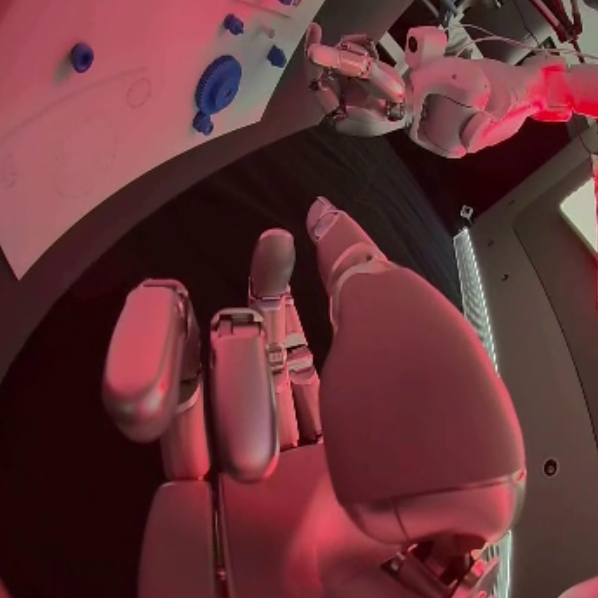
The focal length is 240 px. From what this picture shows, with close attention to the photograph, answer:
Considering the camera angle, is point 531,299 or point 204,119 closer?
point 204,119

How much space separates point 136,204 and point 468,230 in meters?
3.12

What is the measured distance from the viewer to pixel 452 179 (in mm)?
2195

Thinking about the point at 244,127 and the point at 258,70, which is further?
the point at 244,127

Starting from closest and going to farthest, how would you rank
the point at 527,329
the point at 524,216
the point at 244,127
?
the point at 244,127 → the point at 527,329 → the point at 524,216

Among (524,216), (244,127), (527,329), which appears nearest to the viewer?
(244,127)

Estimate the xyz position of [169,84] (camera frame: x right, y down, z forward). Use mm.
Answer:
(-129, -160, 173)

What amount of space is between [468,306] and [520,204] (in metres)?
1.30

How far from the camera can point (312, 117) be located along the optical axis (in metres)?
0.62

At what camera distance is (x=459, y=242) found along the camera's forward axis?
234.2 cm

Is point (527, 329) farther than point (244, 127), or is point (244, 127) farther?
point (527, 329)

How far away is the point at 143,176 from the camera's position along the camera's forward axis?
0.24m

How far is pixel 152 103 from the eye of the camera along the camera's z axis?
0.17m

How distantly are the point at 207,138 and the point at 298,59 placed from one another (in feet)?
0.62

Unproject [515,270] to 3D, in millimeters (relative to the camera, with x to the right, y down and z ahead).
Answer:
(1925, -226, 1515)

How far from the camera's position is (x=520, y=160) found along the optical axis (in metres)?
1.83

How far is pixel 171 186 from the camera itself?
1.020 ft

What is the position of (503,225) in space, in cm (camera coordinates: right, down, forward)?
(221.4, -68.6, 189.1)

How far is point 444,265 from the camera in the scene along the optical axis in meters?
2.06

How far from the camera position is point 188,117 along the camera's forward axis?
9.07 inches

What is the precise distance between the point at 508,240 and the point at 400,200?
1250 mm

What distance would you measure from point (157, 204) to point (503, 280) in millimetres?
2408

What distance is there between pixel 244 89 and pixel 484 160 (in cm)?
300.5
